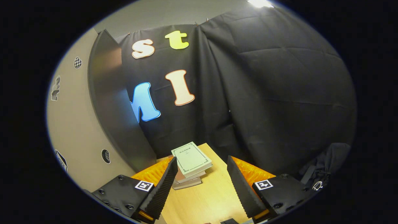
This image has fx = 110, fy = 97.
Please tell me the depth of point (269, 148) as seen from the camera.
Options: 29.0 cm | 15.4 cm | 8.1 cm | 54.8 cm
54.8 cm
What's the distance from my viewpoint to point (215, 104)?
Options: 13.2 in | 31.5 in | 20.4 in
31.5 in
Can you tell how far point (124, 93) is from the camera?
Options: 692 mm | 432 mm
432 mm
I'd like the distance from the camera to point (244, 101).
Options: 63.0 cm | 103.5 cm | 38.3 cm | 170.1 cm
63.0 cm
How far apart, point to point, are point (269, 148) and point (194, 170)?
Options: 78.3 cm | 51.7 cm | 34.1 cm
51.7 cm
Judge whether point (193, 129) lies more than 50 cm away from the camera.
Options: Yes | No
Yes
